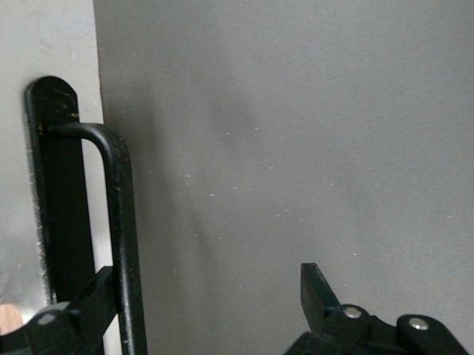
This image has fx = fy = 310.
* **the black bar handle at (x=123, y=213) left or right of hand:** Left.
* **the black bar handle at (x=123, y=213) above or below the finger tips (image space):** Above.
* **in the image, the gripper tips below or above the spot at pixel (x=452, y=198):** Below.
